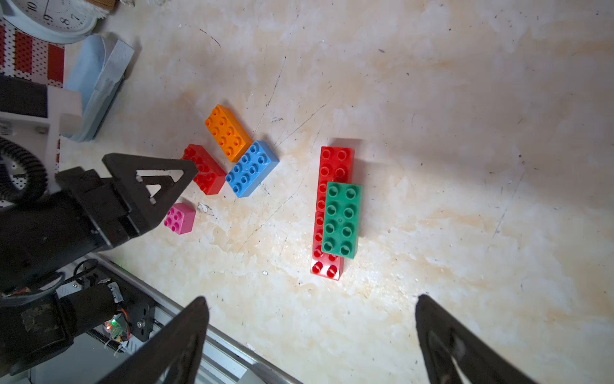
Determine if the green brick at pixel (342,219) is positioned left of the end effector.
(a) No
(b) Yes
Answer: (a) No
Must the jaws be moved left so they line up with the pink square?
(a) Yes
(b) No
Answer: (a) Yes
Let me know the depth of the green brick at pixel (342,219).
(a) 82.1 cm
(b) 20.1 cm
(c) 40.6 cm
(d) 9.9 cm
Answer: (b) 20.1 cm
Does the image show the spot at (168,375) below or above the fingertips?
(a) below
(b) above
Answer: (a) below
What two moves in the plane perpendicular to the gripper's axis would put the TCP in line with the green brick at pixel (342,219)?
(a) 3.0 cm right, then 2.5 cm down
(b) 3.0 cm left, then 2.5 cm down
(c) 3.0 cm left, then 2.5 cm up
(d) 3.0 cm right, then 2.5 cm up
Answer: (a) 3.0 cm right, then 2.5 cm down
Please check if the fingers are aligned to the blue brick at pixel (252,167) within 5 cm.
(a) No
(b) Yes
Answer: (a) No
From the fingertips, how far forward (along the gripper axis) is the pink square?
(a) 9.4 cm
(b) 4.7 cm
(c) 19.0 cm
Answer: (c) 19.0 cm
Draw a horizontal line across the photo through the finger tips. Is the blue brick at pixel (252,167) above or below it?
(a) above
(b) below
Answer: (a) above
